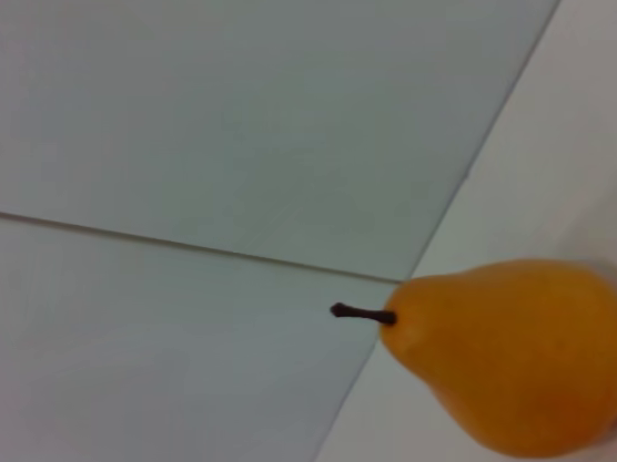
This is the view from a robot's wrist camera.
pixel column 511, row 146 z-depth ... 31.6 centimetres.
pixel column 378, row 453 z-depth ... 40.4 centimetres.
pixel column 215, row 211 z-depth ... 33.7 centimetres.
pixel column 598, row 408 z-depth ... 20.4 centimetres.
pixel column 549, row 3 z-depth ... 29.8 centimetres.
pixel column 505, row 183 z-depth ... 31.5 centimetres.
